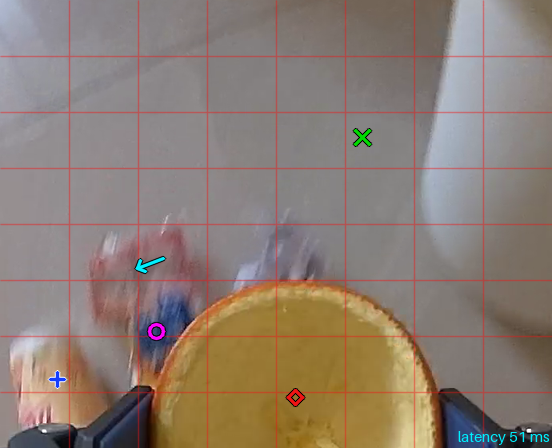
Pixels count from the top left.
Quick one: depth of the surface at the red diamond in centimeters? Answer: ~13.3 cm
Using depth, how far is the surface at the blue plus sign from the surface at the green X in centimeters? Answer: ~31.3 cm
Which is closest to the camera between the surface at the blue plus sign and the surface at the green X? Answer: the surface at the blue plus sign
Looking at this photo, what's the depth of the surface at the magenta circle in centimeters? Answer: ~39.8 cm
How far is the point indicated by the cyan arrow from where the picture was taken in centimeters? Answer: ~45.5 cm
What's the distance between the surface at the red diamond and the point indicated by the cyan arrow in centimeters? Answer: ~34.0 cm
